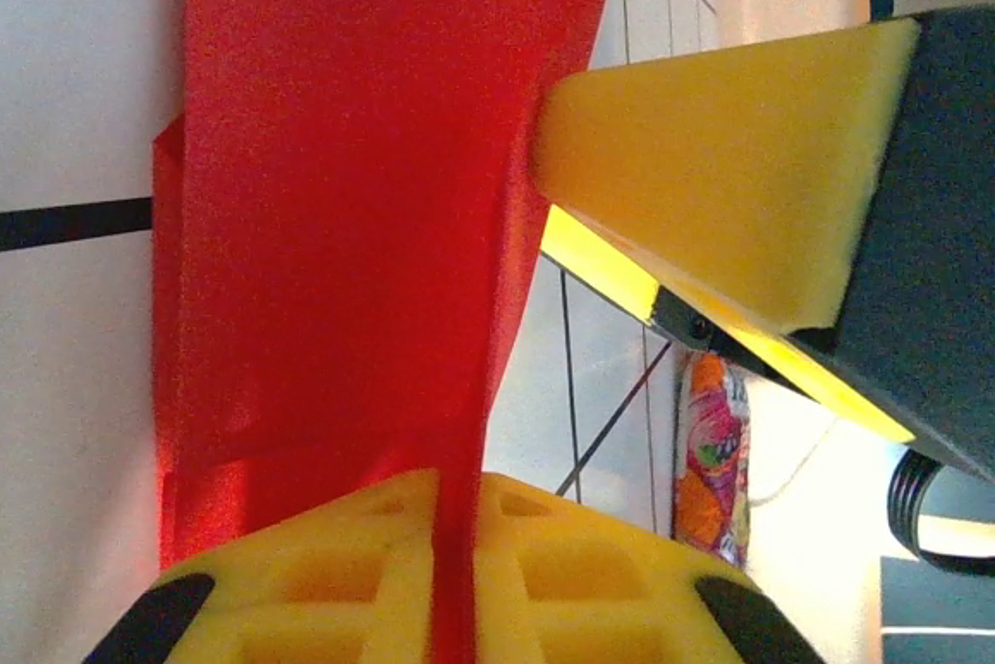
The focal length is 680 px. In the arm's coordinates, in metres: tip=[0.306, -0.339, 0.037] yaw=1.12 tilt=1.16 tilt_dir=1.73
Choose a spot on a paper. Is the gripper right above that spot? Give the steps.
Paper: pixel (342, 183)
Where the gripper would land: (312, 482)
Gap right in the image ≈ 0.003 m
Gap up in the image ≈ 0.047 m
Image right, in the arm's axes = (cos(yaw), sin(yaw)) = (cos(1.12), sin(1.12)) = (0.436, 0.900)
Image up, in the arm's axes = (-sin(yaw), cos(yaw)) = (-0.900, 0.436)
Move = gap right × image right + gap up × image up = 0.003 × (0.436, 0.900) + 0.047 × (-0.900, 0.436) = (-0.041, 0.023) m
Target = tip + move = (0.306, -0.339) + (-0.041, 0.023) = (0.265, -0.316) m
Length of the move = √((-0.041)² + 0.023²) = 0.047 m
Lined up (within 0.02 m)? 0.047 ≥ 0.02, so no
